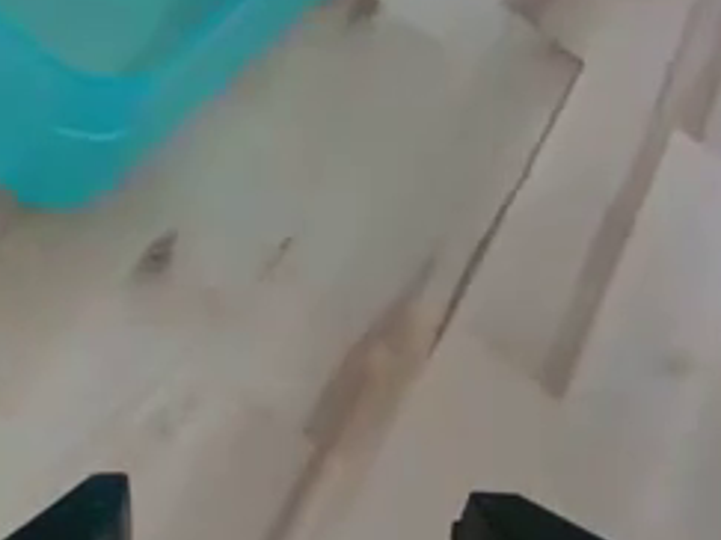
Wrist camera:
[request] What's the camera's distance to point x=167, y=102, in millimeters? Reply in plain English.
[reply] The camera is 257 millimeters from point x=167, y=102.
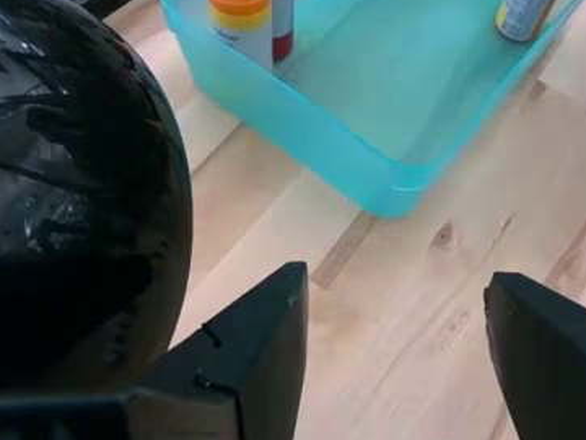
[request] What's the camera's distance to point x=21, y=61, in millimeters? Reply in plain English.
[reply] The camera is 107 millimeters from point x=21, y=61.
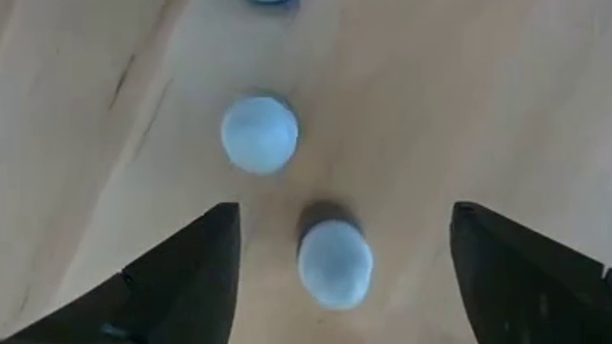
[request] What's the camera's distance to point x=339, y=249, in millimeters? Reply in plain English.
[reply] The camera is 123 millimeters from point x=339, y=249.
